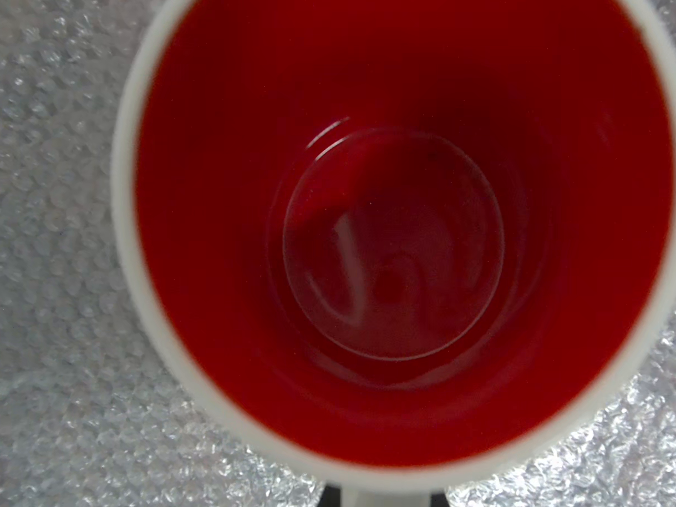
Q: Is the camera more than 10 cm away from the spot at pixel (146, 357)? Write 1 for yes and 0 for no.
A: 1
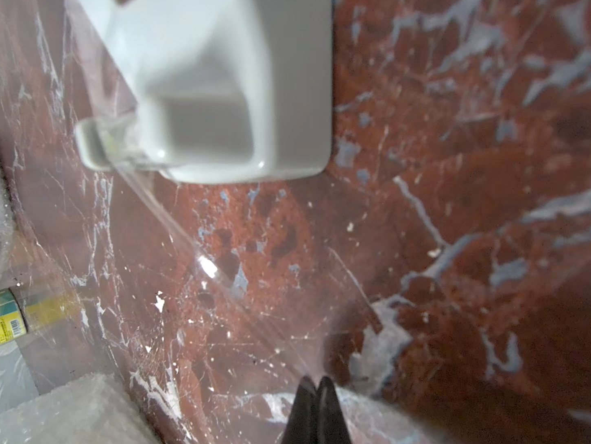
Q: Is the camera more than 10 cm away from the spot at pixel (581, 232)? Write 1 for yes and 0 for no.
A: 0
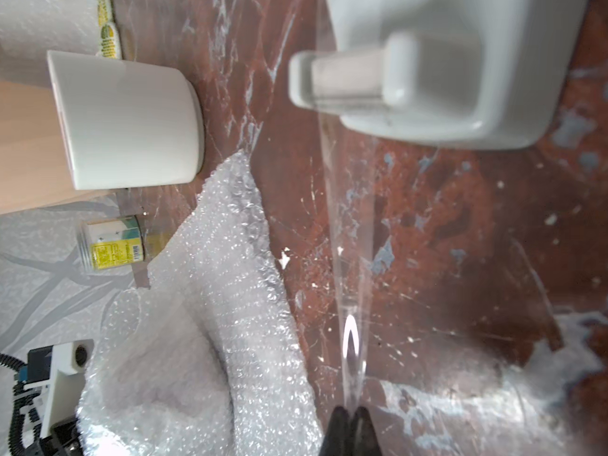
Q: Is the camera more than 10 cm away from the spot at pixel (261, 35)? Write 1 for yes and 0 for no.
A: 1
